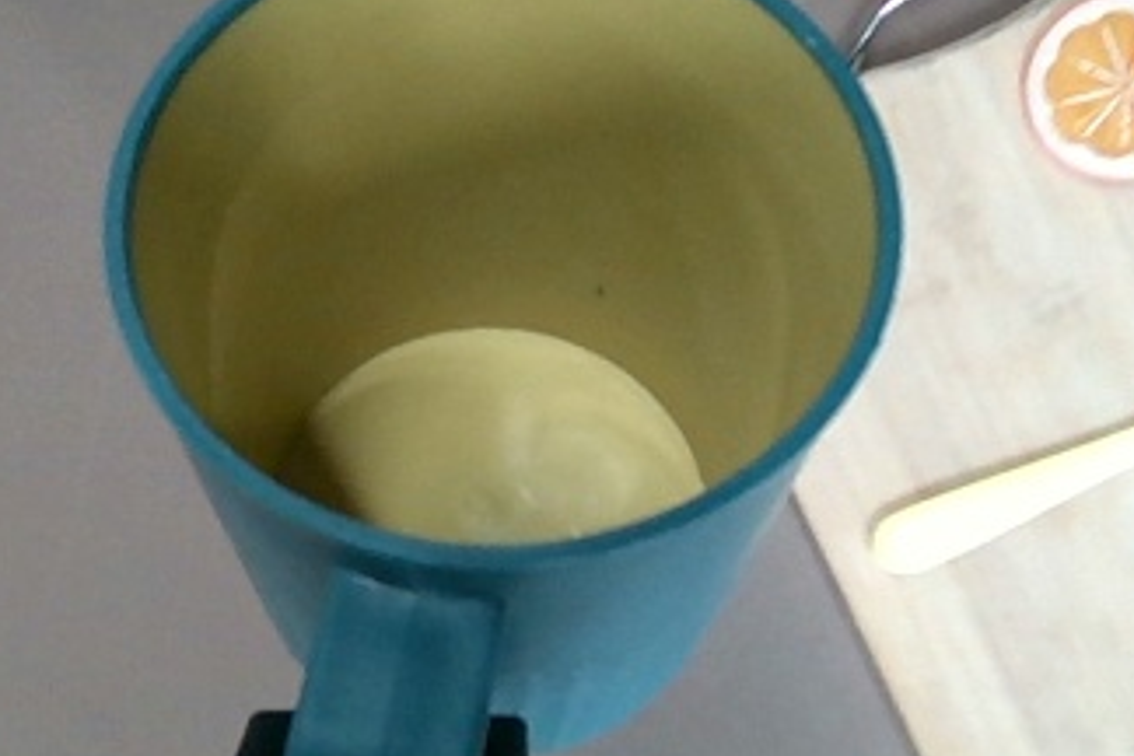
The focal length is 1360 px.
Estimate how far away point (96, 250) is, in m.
0.445
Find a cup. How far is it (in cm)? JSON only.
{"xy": [509, 222], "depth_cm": 20.0}
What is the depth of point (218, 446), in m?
0.129
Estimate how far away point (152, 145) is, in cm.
14.7
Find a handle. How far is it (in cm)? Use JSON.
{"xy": [960, 519], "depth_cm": 44.5}
